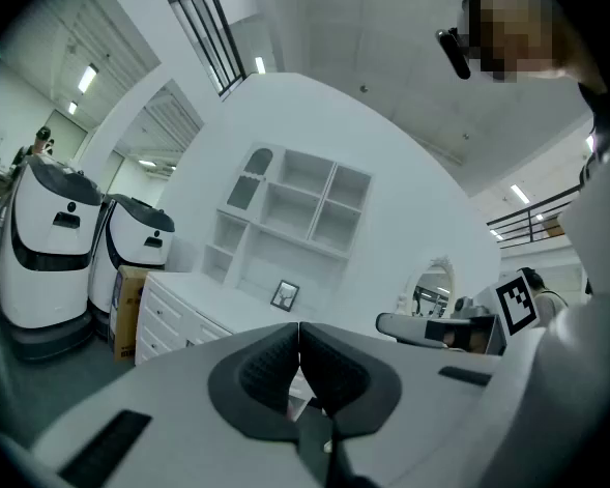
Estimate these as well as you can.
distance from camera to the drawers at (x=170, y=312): 598 mm.
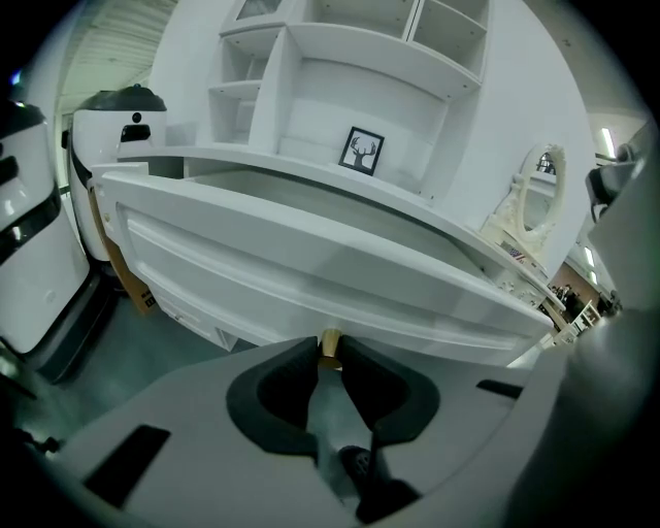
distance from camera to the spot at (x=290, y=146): 646 mm.
